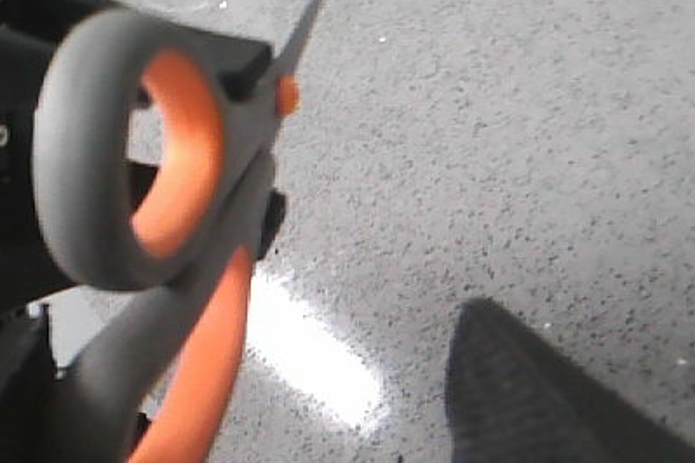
### Tell me how to nudge the arm so it's aiming right at the scissors. Measure in mm.
10 left and 14 up

### What is the projected distance from the fingertips to the scissors along the approach direction (mm)?
7

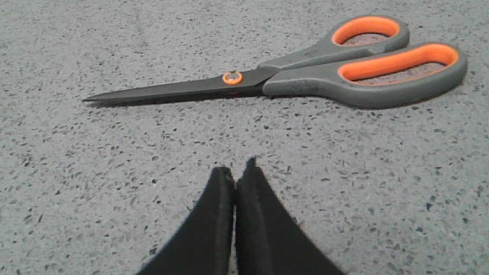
### What is the projected distance from the fingertips to the scissors @ [332, 68] along the approach direction (mm)?
110

